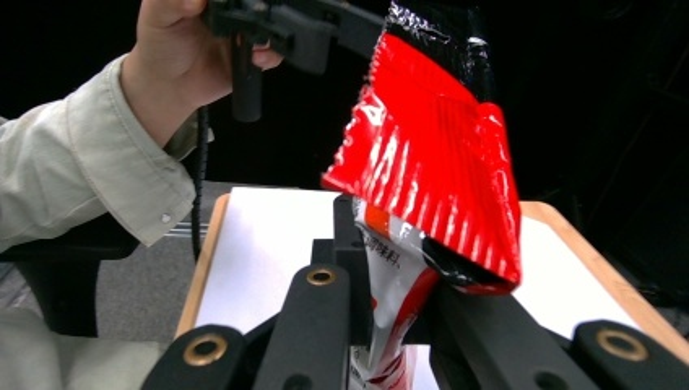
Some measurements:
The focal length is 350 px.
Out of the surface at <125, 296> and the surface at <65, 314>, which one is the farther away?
the surface at <125, 296>
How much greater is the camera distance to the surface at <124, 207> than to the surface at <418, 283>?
0.255 m
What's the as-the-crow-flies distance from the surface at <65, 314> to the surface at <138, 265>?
0.845 m
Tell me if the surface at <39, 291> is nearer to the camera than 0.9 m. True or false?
true
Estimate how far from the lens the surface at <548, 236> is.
0.543 m
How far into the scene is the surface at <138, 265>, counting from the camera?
1.231 m
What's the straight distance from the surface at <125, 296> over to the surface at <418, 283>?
1.313 m
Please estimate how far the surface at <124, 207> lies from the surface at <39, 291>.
0.241 m
